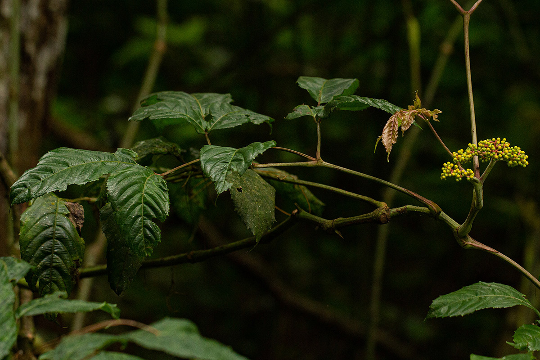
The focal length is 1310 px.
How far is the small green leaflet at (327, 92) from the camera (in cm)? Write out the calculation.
Endpoints: (296, 82), (358, 85)
Real size: about 5.8 cm
Apparent size = sqrt((358 - 296)^2 + (85 - 82)^2) = 62 px
Depth = focal length * real size / apparent size = 1310 * 5.8 / 62 = 122.5 cm
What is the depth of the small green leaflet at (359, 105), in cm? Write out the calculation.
Endpoints: (317, 112), (399, 107)
Real size: about 7.3 cm
Apparent size = sqrt((399 - 317)^2 + (112 - 107)^2) = 82 px
Depth = focal length * real size / apparent size = 1310 * 7.3 / 82 = 116.6 cm
